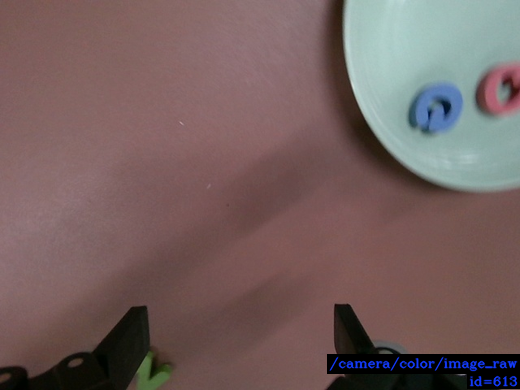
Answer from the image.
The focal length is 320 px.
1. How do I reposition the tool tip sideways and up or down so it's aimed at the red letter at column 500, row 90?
Move the gripper 6.8 in right and 4.9 in up.
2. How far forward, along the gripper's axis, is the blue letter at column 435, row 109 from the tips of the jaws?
2.1 in in the pointing direction.
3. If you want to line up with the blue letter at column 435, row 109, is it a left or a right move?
Right, judging by the image.
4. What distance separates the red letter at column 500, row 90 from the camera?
Approximately 8.2 in.
